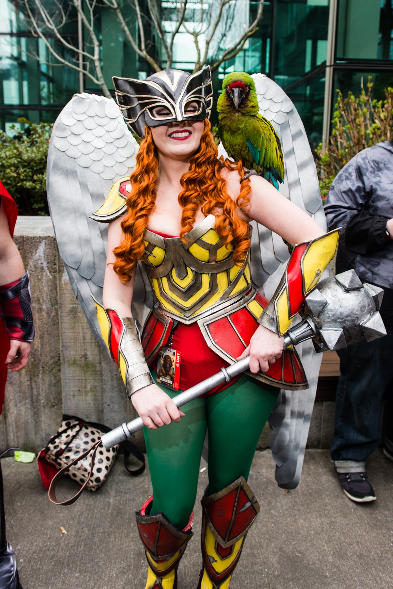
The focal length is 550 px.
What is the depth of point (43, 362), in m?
2.665
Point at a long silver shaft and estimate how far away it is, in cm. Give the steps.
Pixel: (209, 383)
Edge pixels: (103, 443), (313, 325)
Apparent size = sqrt((313 - 103)^2 + (443 - 325)^2) = 241 px
Real size ≈ 65.8 cm
Distance = focal length * real size / apparent size = 550 * 65.8 / 241 = 150.2 cm
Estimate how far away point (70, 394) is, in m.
2.704
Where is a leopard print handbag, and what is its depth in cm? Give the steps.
Pixel: (74, 447)
Edge pixels: (50, 438), (110, 470)
Apparent size = sqrt((110 - 50)^2 + (470 - 438)^2) = 68 px
Real size ≈ 30.9 cm
Distance = focal length * real size / apparent size = 550 * 30.9 / 68 = 249.9 cm
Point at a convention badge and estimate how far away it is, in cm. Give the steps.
Pixel: (169, 368)
Edge pixels: (168, 347), (169, 388)
Apparent size = sqrt((169 - 168)^2 + (388 - 347)^2) = 41 px
Real size ≈ 12.0 cm
Distance = focal length * real size / apparent size = 550 * 12.0 / 41 = 161.0 cm
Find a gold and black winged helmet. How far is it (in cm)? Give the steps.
Pixel: (164, 97)
Edge pixels: (118, 104), (212, 91)
Apparent size = sqrt((212 - 118)^2 + (104 - 91)^2) = 95 px
Real size ≈ 26.1 cm
Distance = focal length * real size / apparent size = 550 * 26.1 / 95 = 151.1 cm
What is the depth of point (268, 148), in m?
1.793
